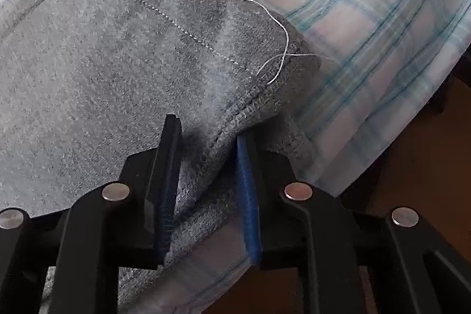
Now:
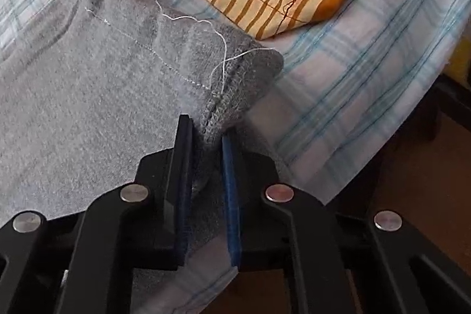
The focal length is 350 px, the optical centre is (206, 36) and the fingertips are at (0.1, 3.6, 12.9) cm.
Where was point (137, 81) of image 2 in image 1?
[138, 44]
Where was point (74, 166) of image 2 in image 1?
[63, 137]
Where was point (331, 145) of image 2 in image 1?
[359, 115]
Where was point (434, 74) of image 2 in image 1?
out of view
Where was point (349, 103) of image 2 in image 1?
[379, 65]
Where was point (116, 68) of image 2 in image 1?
[108, 26]
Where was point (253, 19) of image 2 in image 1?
out of view
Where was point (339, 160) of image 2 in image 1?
[365, 134]
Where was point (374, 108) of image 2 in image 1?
[403, 73]
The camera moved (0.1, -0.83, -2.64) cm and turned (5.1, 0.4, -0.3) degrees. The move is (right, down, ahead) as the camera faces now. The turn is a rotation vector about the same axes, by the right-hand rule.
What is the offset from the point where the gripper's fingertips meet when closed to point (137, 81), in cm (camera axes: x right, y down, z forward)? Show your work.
Match in image 1: (138, 44)
Lens distortion: too large to triangulate
Depth ≈ 18.1 cm
Right of the camera ≈ -3.7 cm
Down from the camera ≈ 2.4 cm
From the fingertips = (right, down, depth) - fingertips = (-3.7, 2.4, 18.1) - (0.1, 3.6, 12.9) = (-3.8, -1.2, 5.2) cm
Is that point where the fingertips would close? no
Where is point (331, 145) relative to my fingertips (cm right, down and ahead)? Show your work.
Match in image 1: (359, 115)
Lens distortion: large, but it mostly cancels out here
With the camera's turn undone = (359, 115) rotated by (-5.1, -0.4, 0.3) degrees = (359, 149)
Disparity in x = 359 - 331 = 28 px
Pixels from centre = 359 - 206 = 153 px
Depth = (focal length × move right - pixels from centre × move ahead) / disparity = (350 × 0.1 - 153 × (-2.64)) / 28 = (35 - (-403.92)) / 28 = 438.92 / 28 = 15.7 cm
Right of the camera ≈ 6.1 cm
Down from the camera ≈ 5.3 cm
From the fingertips = (right, down, depth) - fingertips = (6.1, 5.3, 15.7) - (0.1, 3.6, 12.9) = (6.0, 1.7, 2.8) cm
Is that point where the fingertips would close? no
